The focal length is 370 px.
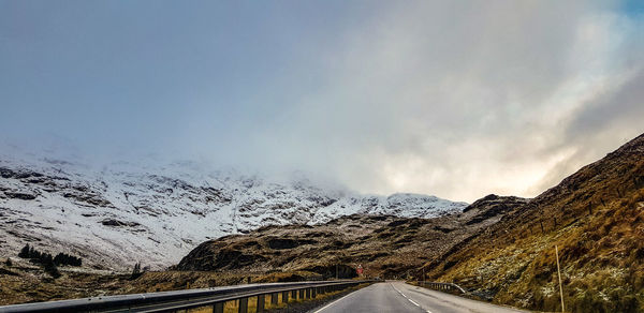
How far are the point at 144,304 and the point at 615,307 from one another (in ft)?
48.7

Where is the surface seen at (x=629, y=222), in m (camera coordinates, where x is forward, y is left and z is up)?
(18.72, -15.48, -3.32)

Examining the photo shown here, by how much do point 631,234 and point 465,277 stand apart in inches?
874

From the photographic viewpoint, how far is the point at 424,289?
38.2 meters

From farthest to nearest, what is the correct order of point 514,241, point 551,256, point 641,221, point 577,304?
point 514,241 → point 551,256 → point 641,221 → point 577,304

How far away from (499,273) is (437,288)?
1310cm

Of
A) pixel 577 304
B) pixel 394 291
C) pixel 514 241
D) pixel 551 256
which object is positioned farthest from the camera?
pixel 514 241

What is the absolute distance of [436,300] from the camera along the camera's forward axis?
68.8ft

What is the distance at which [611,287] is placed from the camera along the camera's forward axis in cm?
1390

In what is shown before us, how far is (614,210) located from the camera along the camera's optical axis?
22172 millimetres

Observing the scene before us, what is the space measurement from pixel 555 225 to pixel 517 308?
21911 millimetres

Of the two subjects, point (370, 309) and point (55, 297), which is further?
point (55, 297)

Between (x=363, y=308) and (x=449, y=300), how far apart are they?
7.75m

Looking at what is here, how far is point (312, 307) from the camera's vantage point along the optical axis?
56.2ft

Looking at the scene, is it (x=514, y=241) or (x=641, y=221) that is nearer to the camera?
(x=641, y=221)

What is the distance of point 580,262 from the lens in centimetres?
1825

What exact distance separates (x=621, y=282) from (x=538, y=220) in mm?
36325

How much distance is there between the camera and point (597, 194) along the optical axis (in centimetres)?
3672

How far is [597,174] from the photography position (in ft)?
177

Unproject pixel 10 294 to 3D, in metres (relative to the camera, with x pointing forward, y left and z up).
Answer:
(79.81, 66.92, -29.60)

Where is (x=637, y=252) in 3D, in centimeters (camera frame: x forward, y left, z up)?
(1481, -1255, -383)

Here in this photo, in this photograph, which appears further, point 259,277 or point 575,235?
point 259,277

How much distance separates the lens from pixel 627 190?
30.9 m
